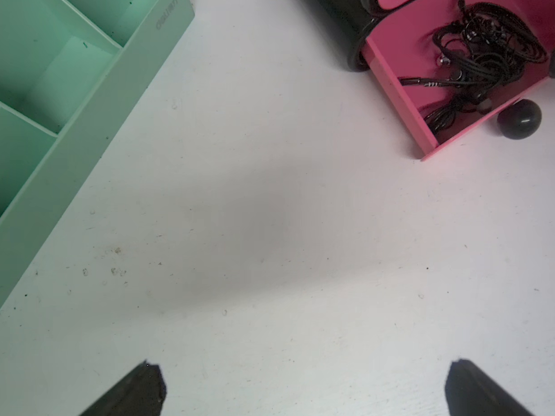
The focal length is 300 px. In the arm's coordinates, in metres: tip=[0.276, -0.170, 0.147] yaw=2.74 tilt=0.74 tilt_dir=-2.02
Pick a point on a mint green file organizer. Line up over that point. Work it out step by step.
Mint green file organizer: at (52, 5)
Spot straight below the gripper: (299, 328)
Error right in the picture ≈ -0.182 m
Error up in the picture ≈ 0.213 m
Picture right, in the arm's axes = (cos(yaw), sin(yaw)) = (cos(2.74), sin(2.74)) = (-0.920, 0.391)
Picture up, in the arm's axes = (-sin(yaw), cos(yaw)) = (-0.391, -0.920)
Move = error right × picture right + error up × picture up = -0.182 × (-0.920, 0.391) + 0.213 × (-0.391, -0.920) = (0.084, -0.267) m
Target = tip + move = (0.276, -0.170) + (0.084, -0.267) = (0.360, -0.437) m
Distance to move = √(0.084² + (-0.267)²) = 0.280 m
Lined up already (within 0.02 m)? 0.280 ≥ 0.02, so no
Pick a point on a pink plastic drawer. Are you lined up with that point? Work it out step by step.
Pink plastic drawer: at (400, 52)
Spot straight below the gripper: (299, 328)
Error right in the picture ≈ 0.092 m
Error up in the picture ≈ 0.226 m
Picture right, in the arm's axes = (cos(yaw), sin(yaw)) = (cos(2.74), sin(2.74)) = (-0.920, 0.391)
Picture up, in the arm's axes = (-sin(yaw), cos(yaw)) = (-0.391, -0.920)
Move = error right × picture right + error up × picture up = 0.092 × (-0.920, 0.391) + 0.226 × (-0.391, -0.920) = (-0.173, -0.172) m
Target = tip + move = (0.276, -0.170) + (-0.173, -0.172) = (0.103, -0.342) m
Distance to move = √((-0.173)² + (-0.172)²) = 0.244 m
Lined up (within 0.02 m)? 0.244 ≥ 0.02, so no
